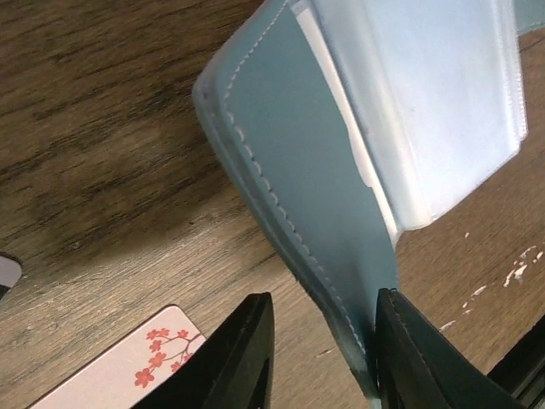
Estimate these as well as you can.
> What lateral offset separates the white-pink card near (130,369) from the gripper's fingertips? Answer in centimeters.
left 5.7
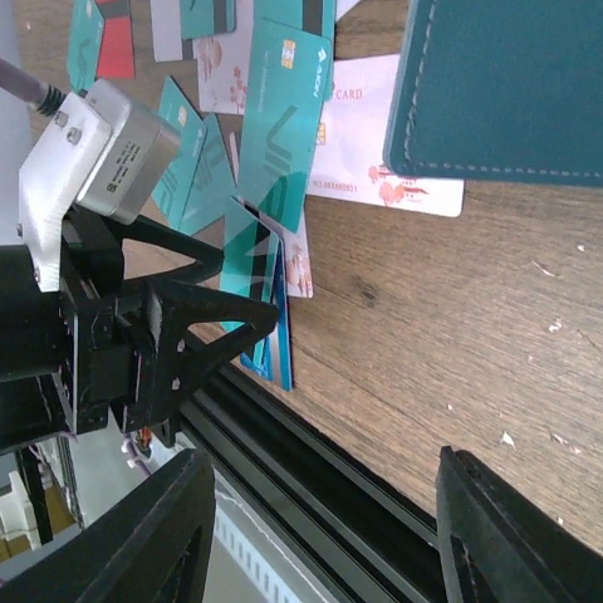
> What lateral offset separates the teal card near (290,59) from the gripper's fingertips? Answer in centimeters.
left 1.6
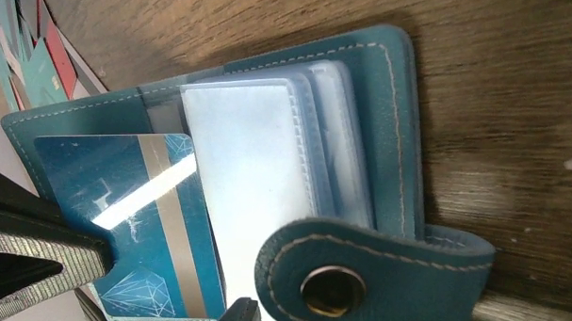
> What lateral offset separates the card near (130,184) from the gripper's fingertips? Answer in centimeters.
left 6.0
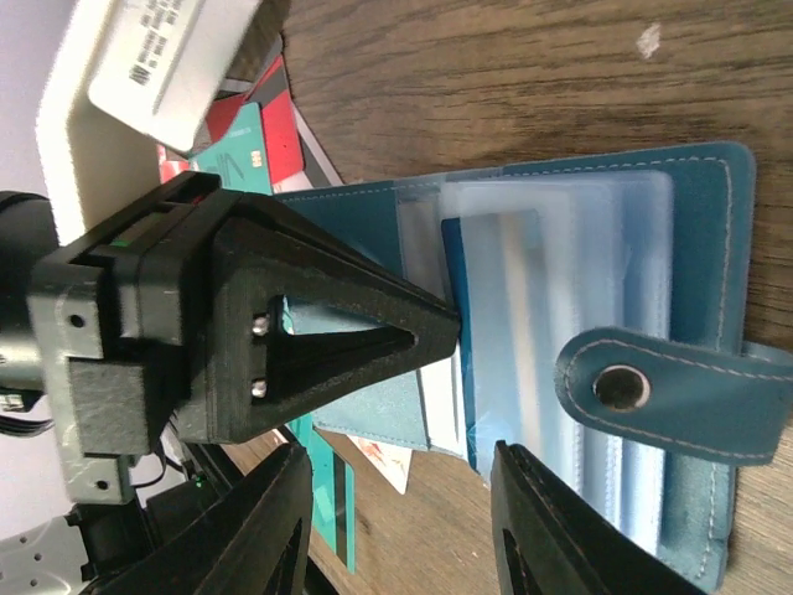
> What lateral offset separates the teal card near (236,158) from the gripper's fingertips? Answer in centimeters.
left 9.5
